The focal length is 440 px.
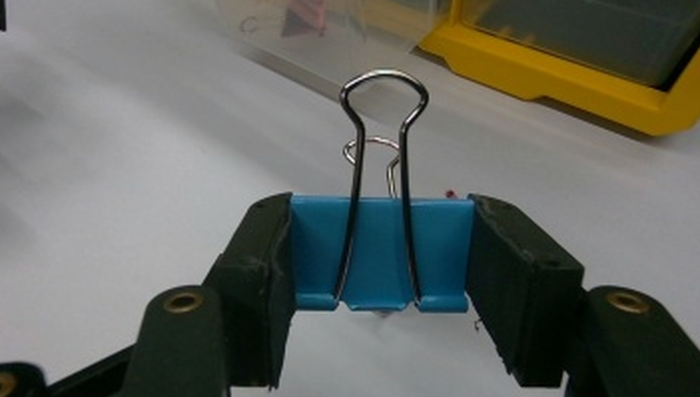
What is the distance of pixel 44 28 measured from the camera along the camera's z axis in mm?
336

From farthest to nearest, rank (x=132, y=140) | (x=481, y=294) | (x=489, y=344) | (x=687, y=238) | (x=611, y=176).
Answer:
1. (x=132, y=140)
2. (x=611, y=176)
3. (x=687, y=238)
4. (x=489, y=344)
5. (x=481, y=294)

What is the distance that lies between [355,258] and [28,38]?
1.216 feet

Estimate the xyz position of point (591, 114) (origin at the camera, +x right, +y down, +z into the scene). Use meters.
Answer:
(0.136, -0.047, 0.247)

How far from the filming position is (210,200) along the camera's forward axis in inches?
8.77

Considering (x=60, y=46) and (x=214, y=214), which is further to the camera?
(x=60, y=46)

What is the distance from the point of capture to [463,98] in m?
0.26

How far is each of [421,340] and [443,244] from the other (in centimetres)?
9.8

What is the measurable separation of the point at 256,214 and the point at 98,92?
10.22 inches

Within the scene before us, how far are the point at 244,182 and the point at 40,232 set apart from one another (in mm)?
105

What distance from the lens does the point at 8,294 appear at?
19.5cm

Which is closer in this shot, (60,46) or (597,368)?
(597,368)

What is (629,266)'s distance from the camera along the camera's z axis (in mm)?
188

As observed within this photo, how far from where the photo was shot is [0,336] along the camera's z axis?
7.20 inches

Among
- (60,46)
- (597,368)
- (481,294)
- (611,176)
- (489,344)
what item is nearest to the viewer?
(597,368)

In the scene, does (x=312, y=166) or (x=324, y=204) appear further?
(x=312, y=166)

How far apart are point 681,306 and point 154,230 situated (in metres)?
0.24

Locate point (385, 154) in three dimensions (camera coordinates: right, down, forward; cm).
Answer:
(1.9, -2.4, 23.6)

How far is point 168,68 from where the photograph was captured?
295mm

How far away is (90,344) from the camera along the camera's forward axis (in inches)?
7.04

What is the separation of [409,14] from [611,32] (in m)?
0.10

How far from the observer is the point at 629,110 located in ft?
0.72

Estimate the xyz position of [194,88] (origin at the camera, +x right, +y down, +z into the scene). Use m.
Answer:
(-0.101, -0.071, 0.281)
